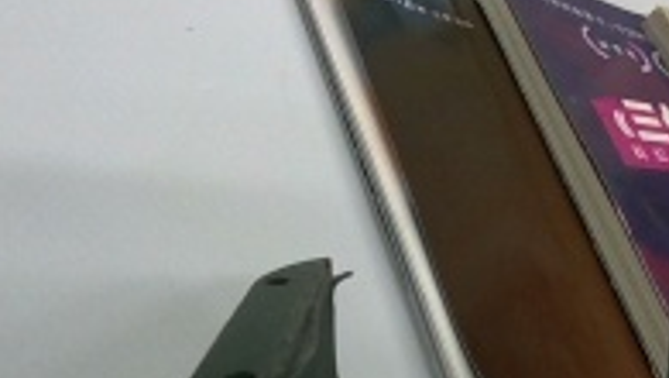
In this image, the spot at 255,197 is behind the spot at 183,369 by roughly 1.1 inches.
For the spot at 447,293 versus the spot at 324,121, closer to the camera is the spot at 447,293.
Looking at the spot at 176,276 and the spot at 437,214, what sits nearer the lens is the spot at 176,276.
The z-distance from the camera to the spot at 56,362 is 4.2 inches.
